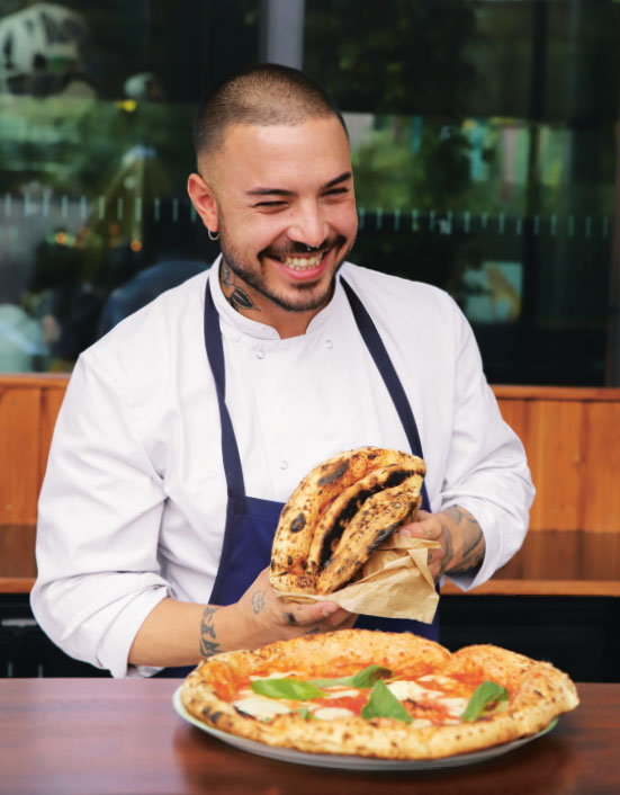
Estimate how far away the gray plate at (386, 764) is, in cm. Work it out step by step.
Edge pixels: (171, 699), (549, 733)
Real span ≈ 28.7 cm
Span in pixels = √((549 - 171)² + (733 - 699)²) = 380 px
Focal length ≈ 1730 px
Distance from the camera = focal length × real span / span in pixels = 1730 × 28.7 / 380 = 130.7 cm
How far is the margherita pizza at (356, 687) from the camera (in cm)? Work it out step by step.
Edge pixels: (188, 677), (573, 710)
Real span ≈ 30.7 cm
Span in pixels = √((573 - 188)² + (710 - 677)²) = 386 px
Distance from the camera = focal length × real span / span in pixels = 1730 × 30.7 / 386 = 137.6 cm
